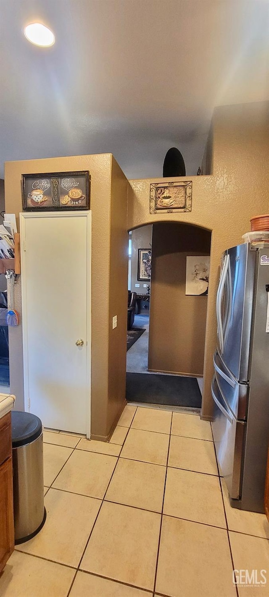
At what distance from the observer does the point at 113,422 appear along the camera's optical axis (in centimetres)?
261

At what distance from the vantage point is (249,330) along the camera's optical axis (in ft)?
5.53

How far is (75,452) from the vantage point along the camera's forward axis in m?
2.27

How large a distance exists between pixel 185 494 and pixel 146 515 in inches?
13.6

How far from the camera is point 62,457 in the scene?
7.22 feet

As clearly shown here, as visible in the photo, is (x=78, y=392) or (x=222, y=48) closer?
(x=222, y=48)

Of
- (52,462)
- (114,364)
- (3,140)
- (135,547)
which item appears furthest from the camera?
(3,140)

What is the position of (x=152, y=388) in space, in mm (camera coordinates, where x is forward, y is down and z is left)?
(3479, 1262, -255)

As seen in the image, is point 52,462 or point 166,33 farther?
point 52,462

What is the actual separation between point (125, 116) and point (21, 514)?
11.3 feet

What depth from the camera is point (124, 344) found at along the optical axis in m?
2.97

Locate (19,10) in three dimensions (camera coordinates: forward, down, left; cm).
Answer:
(155, -179, 71)

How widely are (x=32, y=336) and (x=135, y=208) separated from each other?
5.70 feet

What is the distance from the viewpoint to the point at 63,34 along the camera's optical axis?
1713mm

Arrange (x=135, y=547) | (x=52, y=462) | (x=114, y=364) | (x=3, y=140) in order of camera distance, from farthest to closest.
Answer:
(x=3, y=140) → (x=114, y=364) → (x=52, y=462) → (x=135, y=547)

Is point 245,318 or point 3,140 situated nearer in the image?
point 245,318

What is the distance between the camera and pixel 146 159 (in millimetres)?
3736

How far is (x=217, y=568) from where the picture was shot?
4.57ft

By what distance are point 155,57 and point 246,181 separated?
51.5 inches

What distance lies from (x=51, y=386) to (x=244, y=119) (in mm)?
3289

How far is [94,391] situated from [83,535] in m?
1.04

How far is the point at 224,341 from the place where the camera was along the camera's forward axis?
207 centimetres

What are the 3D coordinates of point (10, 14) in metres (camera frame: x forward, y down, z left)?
(1.57, -1.79, 0.78)
